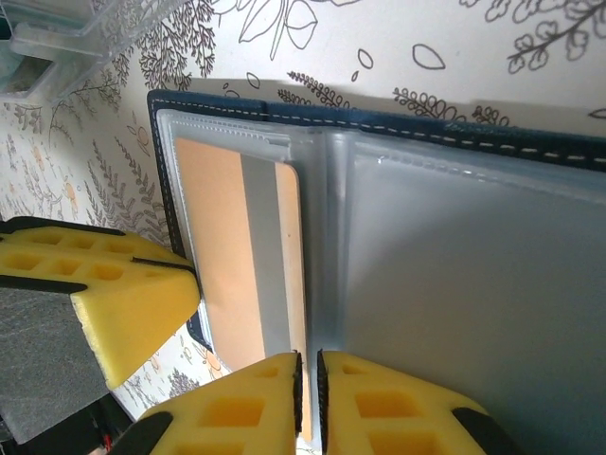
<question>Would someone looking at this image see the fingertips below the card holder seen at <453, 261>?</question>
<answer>Yes.</answer>
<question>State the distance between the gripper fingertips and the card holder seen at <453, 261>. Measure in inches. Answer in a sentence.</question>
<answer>The Euclidean distance from the gripper fingertips to the card holder seen at <453, 261> is 2 inches.</answer>
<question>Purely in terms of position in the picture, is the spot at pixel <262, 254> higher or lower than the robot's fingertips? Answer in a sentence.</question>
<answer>In the picture, the spot at pixel <262, 254> appears higher than the robot's fingertips.</answer>
